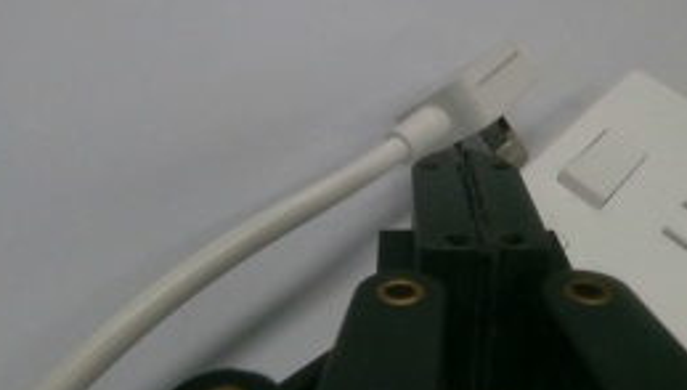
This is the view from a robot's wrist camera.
From the viewpoint of this photo, the spot at pixel (261, 41) is 21.6 cm away.
A string stretched from the spot at pixel (30, 216) to the spot at pixel (322, 189) would measure 8.6 cm.
From the viewpoint of this photo, the spot at pixel (431, 147) is 15.8 cm away.
The depth of the spot at pixel (30, 216) is 16.7 cm.
